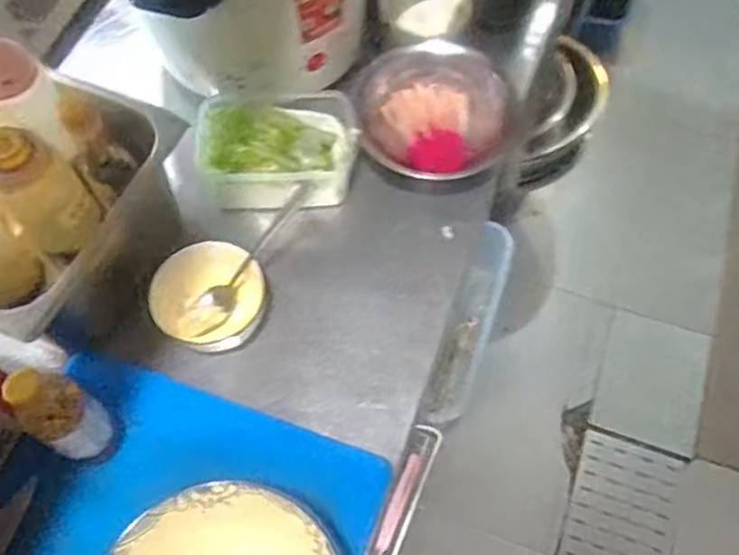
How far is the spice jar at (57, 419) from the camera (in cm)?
58.8
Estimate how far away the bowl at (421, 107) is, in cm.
81.1
